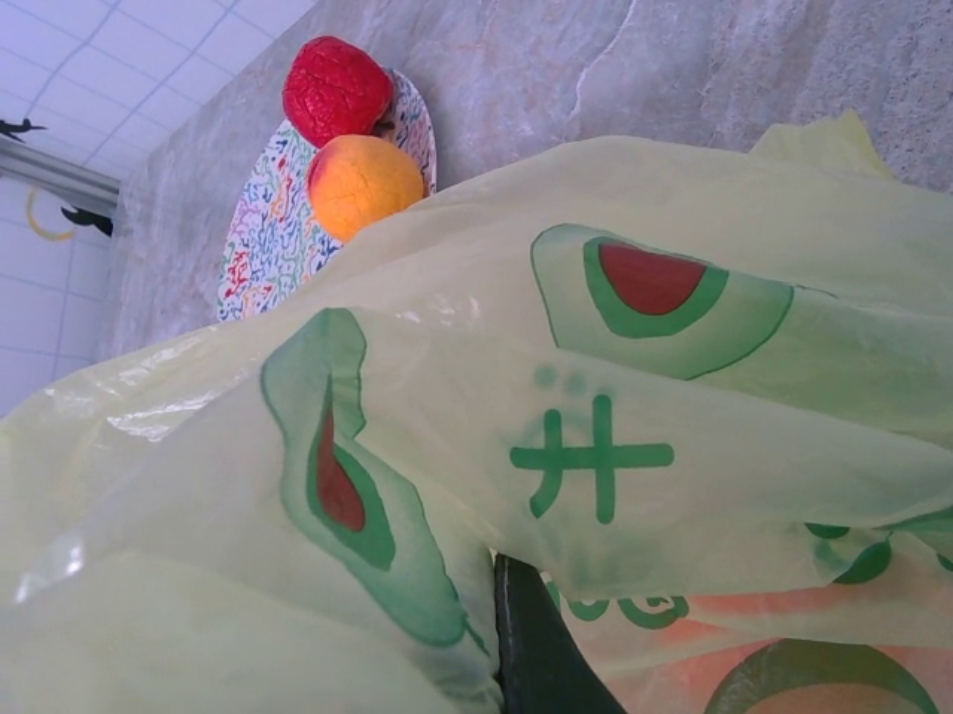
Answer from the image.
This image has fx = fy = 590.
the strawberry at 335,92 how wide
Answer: Roughly 5.6 centimetres
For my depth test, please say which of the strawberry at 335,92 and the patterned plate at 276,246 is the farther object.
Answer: The patterned plate
